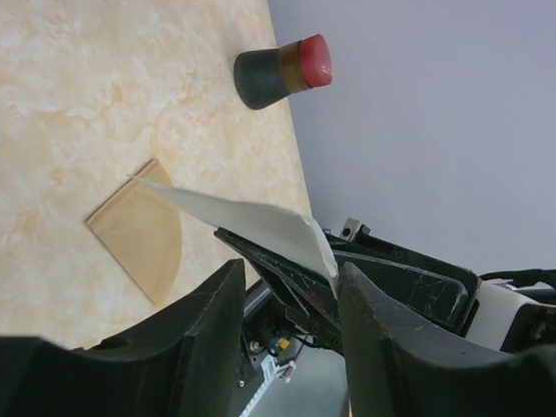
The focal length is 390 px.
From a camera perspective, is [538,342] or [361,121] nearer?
[538,342]

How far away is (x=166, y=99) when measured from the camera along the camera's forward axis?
0.458 meters

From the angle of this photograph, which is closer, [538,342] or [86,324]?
[538,342]

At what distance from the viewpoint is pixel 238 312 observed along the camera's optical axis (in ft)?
0.407

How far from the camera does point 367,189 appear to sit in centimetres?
80.5

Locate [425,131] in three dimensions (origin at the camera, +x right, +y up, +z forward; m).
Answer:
(0.278, 0.145, 0.730)

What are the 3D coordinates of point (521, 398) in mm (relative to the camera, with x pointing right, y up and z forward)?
(22, -17, 33)

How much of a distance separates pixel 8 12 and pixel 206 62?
0.844 feet

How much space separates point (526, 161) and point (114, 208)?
2.205ft

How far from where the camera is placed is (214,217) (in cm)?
19.0

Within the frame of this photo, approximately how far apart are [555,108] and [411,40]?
0.877 feet

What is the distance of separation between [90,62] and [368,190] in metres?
0.575

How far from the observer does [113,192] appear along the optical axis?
0.376m

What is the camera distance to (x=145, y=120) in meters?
0.424

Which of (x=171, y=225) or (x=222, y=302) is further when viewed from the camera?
(x=171, y=225)

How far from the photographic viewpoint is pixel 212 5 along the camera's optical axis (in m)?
0.568

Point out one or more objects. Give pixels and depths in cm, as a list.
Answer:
- white filter (252, 218): 17.6 cm

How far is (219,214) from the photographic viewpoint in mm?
185
